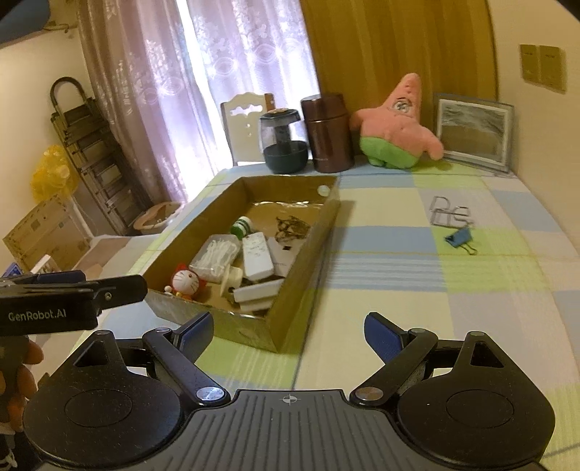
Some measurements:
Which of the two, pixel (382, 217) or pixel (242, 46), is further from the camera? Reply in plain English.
Comparing pixel (382, 217) with pixel (242, 46), the object at greater depth is pixel (242, 46).
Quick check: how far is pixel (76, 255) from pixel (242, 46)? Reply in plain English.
Measured in 3D, the distance from pixel (76, 255) to pixel (242, 46) is 1.509 m.
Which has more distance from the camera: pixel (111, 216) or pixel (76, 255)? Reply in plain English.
Of pixel (76, 255) and pixel (111, 216), the one with the larger depth is pixel (111, 216).
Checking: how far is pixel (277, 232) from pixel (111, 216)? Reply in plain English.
Measured point to point, pixel (277, 232) and pixel (111, 216) are 1.954 m apart.
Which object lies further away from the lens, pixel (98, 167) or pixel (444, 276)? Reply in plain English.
Out of pixel (98, 167) and pixel (444, 276), the one further from the camera is pixel (98, 167).
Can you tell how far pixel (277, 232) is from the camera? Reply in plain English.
Pixel (277, 232) is at a depth of 0.464 m.
